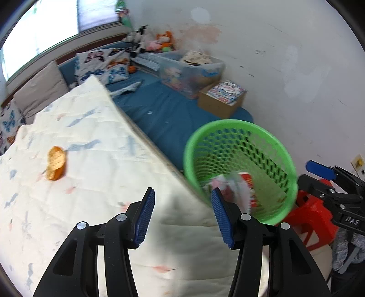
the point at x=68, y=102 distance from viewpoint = 319 millimetres
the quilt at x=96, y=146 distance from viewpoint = 229 millimetres
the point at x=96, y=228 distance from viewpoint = 68 millimetres
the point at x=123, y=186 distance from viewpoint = 188 millimetres
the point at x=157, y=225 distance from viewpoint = 161 millimetres
